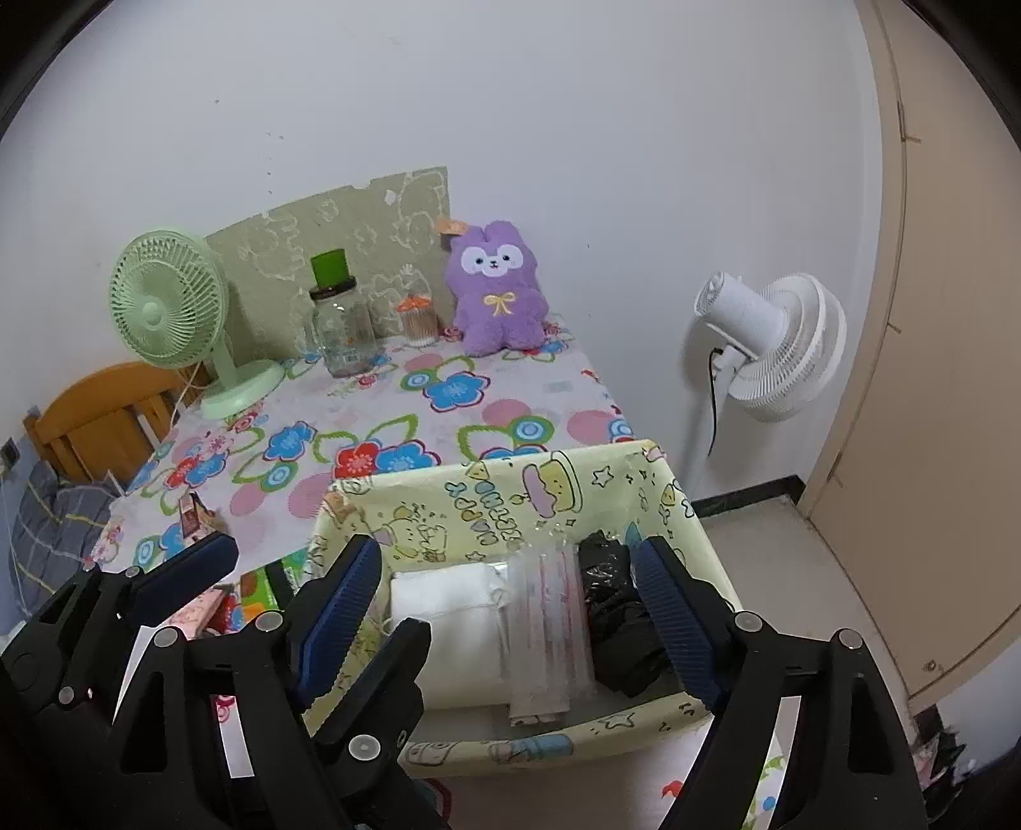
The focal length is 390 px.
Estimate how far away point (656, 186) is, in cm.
55.3
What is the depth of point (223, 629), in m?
0.230
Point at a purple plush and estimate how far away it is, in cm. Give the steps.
Position in the image: (491, 269)
Edges: (454, 295), (536, 281)
Apparent span = √((536 − 454)² + (295 − 281)²) = 83 px
True span ≈ 12.2 cm
Distance from the camera = focal length × true span ÷ apparent span = 390 × 12.2 ÷ 83 = 57.3 cm
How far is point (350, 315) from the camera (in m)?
0.506
